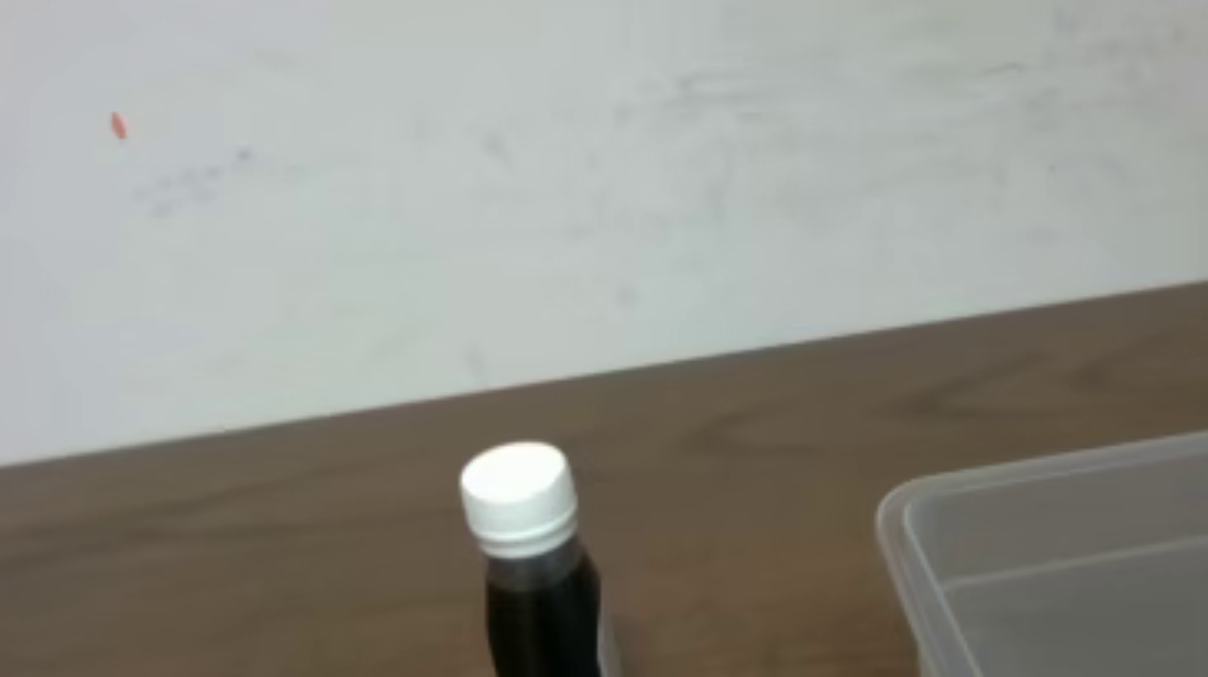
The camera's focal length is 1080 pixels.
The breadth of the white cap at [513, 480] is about 0.030 m.
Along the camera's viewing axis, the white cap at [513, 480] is 0.298 m out.
